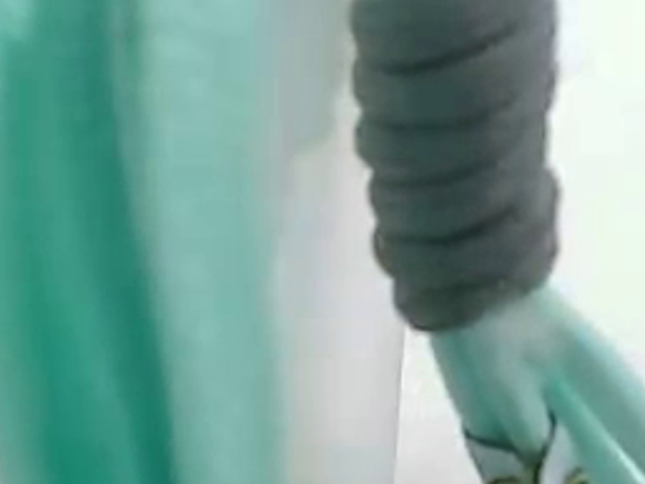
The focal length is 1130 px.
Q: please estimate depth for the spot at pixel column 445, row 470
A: Its depth is about 30.8cm.
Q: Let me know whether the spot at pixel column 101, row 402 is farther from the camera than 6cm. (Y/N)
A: Y.
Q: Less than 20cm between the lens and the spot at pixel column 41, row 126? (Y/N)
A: Y.
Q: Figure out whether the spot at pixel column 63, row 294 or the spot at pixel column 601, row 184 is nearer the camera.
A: The spot at pixel column 63, row 294 is closest.
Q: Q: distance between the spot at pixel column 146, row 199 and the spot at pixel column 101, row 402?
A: That's roughly 1.8cm.
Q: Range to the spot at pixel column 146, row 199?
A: Roughly 9.5cm.
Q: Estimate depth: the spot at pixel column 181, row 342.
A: I'd estimate 9.8cm.
